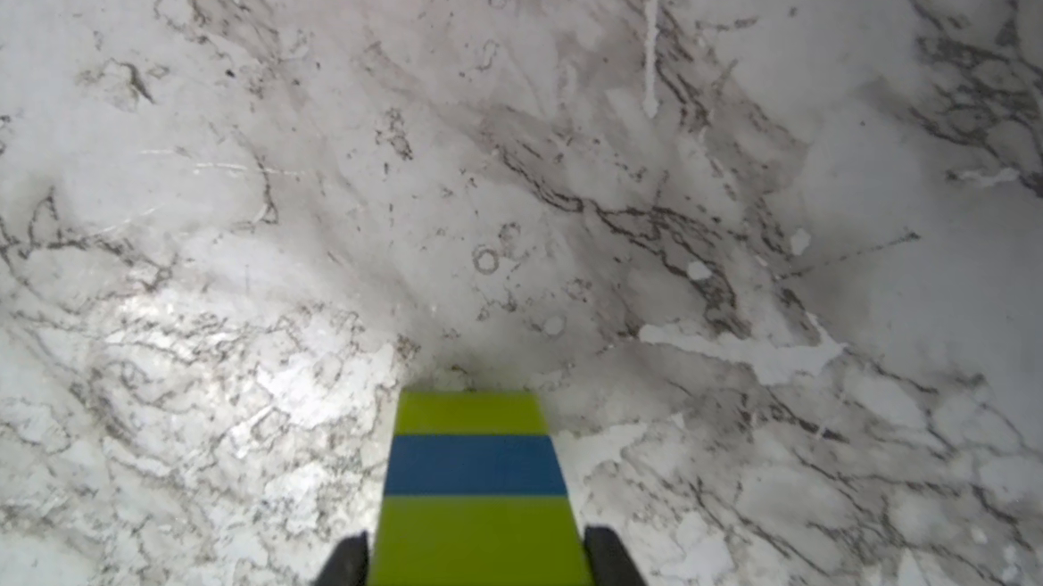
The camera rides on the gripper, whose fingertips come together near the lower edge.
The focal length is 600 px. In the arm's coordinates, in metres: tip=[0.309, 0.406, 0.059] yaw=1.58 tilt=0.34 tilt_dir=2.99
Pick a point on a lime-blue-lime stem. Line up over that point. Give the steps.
Lime-blue-lime stem: at (475, 466)
Going straight down, the gripper lands at: (474, 576)
Gap right in the image ≈ 0.001 m
Gap up in the image ≈ 0.011 m
Image right, in the arm's axes = (cos(yaw), sin(yaw)) = (cos(1.58), sin(1.58)) = (-0.009, 1.000)
Image up, in the arm's axes = (-sin(yaw), cos(yaw)) = (-1.000, -0.009)
Move = gap right × image right + gap up × image up = 0.001 × (-0.009, 1.000) + 0.011 × (-1.000, -0.009) = (-0.011, 0.001) m
Goal = tip + move = (0.309, 0.406) + (-0.011, 0.001) = (0.298, 0.407) m
Distance to move = √((-0.011)² + 0.001²) = 0.011 m
Lined up before moving (within 0.02 m)? 0.011 < 0.02, so yes
